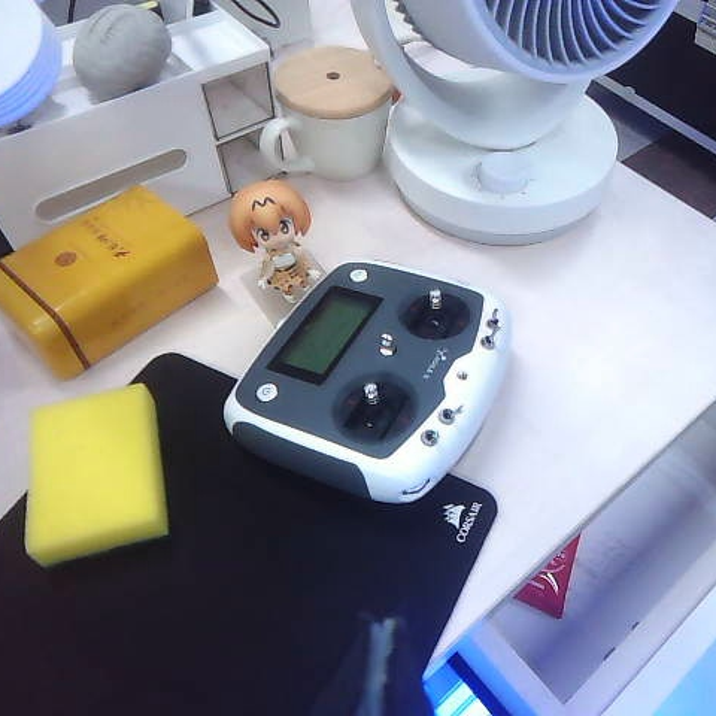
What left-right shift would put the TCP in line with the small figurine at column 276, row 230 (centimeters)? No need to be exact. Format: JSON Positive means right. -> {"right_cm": -11}
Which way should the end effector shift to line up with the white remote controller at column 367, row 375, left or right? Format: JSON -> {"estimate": "left"}
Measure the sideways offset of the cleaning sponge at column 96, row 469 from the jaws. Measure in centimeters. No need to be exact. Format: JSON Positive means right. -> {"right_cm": -20}
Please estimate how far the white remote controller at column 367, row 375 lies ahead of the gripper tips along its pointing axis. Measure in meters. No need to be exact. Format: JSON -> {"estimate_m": 0.31}
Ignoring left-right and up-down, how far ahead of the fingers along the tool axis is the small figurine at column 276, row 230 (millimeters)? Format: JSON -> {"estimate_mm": 397}
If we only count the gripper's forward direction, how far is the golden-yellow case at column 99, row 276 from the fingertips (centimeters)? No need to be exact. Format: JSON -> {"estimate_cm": 37}
